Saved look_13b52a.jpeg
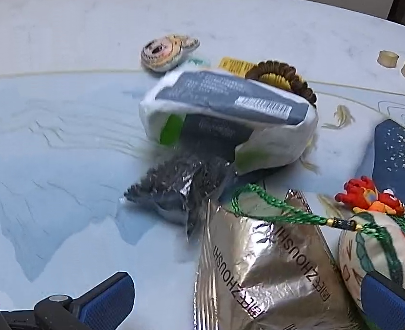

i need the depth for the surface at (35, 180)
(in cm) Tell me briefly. 24.3 cm or so.
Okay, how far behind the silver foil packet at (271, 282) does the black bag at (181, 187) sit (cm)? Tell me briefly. Roughly 4.8 cm farther from the camera.
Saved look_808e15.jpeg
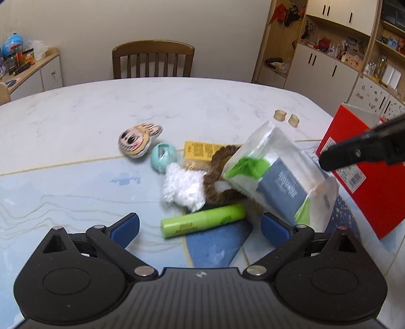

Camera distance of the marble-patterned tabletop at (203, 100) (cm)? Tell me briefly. Somewhere near 38.6 cm.
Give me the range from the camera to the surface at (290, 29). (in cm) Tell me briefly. Depth: 222.5 cm.
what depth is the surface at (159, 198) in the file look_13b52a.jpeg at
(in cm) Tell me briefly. Roughly 21.2 cm from the viewpoint.
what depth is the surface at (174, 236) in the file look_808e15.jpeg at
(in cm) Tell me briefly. Roughly 16.7 cm from the viewpoint.
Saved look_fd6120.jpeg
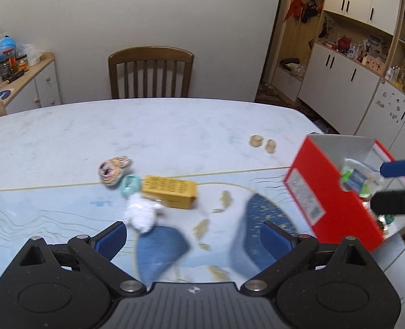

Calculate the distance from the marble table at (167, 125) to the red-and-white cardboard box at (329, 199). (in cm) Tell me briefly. ~36.2 cm
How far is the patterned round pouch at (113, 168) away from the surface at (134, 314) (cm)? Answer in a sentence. I'd say 29.4 cm.
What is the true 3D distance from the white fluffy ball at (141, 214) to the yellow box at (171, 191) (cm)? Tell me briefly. roughly 5.2 cm
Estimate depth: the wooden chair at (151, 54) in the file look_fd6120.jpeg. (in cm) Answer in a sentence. I'd estimate 98.4 cm.
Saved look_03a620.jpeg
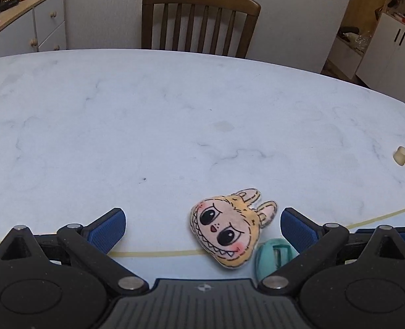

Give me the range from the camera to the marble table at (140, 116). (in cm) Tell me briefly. 24.8 cm from the camera.
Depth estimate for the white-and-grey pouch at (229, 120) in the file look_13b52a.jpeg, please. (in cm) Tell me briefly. 21.4 cm or so.
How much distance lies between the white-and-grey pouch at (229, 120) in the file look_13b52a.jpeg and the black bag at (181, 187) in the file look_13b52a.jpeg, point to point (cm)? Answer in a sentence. I'd say 4.9 cm.
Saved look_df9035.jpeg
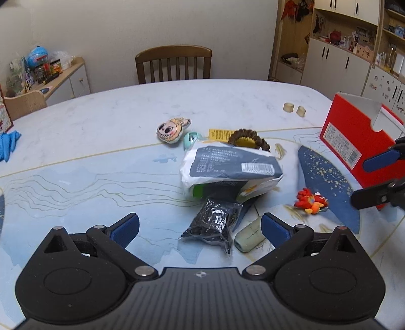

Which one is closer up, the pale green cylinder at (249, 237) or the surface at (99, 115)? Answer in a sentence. The closer one is the pale green cylinder at (249, 237).
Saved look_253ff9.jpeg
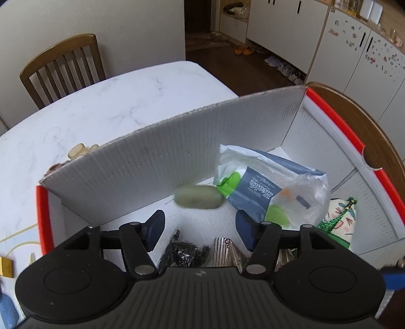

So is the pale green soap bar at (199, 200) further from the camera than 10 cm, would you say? Yep
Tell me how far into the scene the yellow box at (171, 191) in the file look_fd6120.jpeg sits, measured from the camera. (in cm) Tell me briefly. Estimated at 29.3 cm.
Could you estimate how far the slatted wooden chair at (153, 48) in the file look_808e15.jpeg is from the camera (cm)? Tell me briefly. 87.4 cm from the camera.
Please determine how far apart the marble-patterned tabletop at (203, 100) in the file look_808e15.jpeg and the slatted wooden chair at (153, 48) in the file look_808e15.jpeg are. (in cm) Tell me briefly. Around 74.5 cm.
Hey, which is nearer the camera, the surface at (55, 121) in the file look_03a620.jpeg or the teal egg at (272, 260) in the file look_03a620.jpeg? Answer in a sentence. That would be the teal egg at (272, 260) in the file look_03a620.jpeg.
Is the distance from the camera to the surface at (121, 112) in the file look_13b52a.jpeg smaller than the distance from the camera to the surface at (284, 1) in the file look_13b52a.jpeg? Yep
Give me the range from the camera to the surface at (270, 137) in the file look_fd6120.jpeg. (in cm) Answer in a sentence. I'd estimate 50.2 cm.
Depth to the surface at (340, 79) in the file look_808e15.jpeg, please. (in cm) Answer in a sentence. I'd estimate 155.1 cm.
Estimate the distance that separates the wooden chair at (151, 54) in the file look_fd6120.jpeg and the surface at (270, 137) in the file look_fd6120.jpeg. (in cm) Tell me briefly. Close to 82.4 cm.
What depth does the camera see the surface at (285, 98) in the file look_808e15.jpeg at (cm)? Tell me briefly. Close to 51.8 cm.
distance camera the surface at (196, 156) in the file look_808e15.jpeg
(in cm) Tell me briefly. 20.7 cm, roughly.
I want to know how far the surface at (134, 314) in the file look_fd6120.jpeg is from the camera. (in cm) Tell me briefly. 4.5 cm from the camera.
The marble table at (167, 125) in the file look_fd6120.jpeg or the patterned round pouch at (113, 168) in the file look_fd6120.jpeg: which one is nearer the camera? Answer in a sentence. The patterned round pouch is closest.
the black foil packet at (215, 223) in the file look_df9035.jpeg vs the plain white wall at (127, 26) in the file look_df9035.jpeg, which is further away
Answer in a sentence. The plain white wall is further.
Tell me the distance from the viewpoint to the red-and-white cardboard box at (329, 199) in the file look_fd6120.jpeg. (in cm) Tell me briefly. Around 27.6 cm.
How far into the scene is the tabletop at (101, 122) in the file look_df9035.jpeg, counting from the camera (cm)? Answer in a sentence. The tabletop at (101, 122) in the file look_df9035.jpeg sits about 36.4 cm away.
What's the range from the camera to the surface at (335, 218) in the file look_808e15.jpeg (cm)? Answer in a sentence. Its depth is about 20.9 cm.
